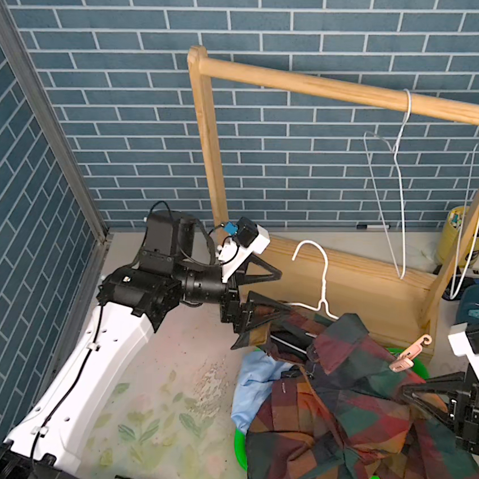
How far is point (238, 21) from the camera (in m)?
0.833
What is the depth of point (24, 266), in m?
0.918
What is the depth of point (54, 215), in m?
1.035
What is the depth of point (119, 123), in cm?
100.7
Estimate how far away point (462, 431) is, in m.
0.492
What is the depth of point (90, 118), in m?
0.993
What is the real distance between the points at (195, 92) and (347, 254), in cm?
59.4
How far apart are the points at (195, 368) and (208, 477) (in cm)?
23.7
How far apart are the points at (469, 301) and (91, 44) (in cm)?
103.2
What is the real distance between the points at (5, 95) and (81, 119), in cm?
16.7
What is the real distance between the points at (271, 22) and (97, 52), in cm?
37.4
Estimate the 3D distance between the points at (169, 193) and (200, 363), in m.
0.490
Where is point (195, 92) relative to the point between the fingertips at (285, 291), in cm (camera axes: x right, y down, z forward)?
-15.7, -34.2, 7.1
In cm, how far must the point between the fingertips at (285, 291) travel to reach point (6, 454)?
39.6
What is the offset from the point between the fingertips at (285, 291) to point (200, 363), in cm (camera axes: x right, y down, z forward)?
-19.5, 18.2, 30.6
